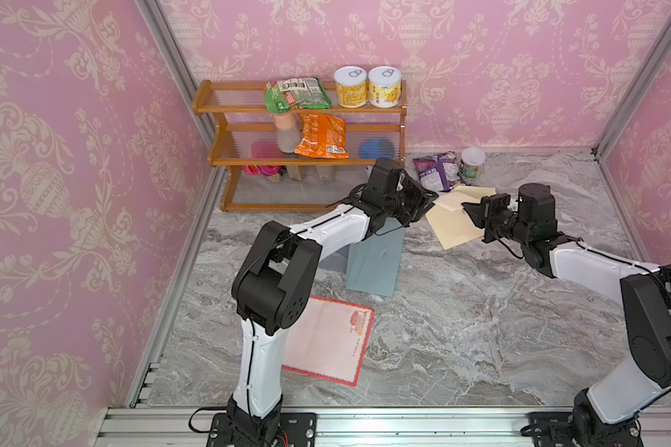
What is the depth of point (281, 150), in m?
1.012
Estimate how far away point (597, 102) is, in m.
1.123
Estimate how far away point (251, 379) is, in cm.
60.8
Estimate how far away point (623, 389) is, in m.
0.578
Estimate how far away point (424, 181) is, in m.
1.130
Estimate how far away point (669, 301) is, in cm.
52.2
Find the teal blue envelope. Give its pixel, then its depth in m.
(373, 266), 0.977 m
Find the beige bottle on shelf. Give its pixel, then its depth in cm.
(289, 135), 98.6 cm
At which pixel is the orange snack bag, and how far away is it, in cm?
(322, 136), 99.9 cm
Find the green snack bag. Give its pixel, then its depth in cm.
(281, 97), 88.3 cm
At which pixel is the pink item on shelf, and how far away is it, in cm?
(260, 150), 105.3 cm
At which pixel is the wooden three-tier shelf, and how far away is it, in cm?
(257, 123), 117.9 cm
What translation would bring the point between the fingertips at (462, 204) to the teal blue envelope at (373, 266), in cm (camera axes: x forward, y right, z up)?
5.7, -20.9, -15.5
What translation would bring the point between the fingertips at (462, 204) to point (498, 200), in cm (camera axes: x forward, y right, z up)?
-8.8, 5.9, 1.1
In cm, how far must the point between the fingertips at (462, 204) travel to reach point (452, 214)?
14.9
